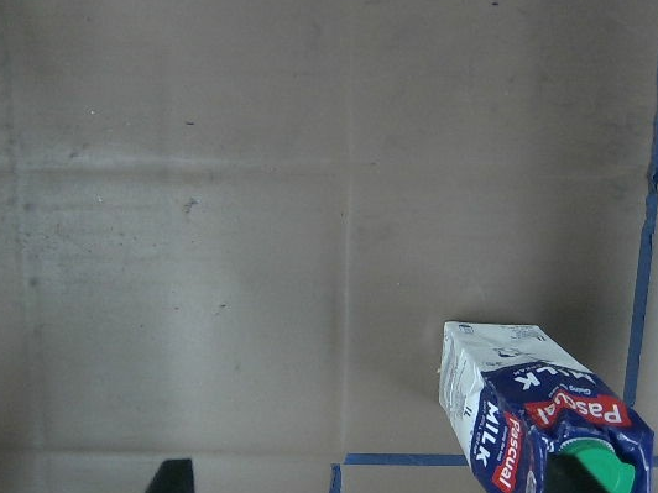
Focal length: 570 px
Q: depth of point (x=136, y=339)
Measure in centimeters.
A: About 45.5 cm
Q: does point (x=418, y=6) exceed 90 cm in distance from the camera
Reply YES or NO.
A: NO
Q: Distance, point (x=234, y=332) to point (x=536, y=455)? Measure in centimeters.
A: About 25.2 cm
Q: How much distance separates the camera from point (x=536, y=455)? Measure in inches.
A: About 11.0 in
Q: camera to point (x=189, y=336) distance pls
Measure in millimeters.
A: About 455 mm
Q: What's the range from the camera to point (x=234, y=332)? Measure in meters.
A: About 0.455 m
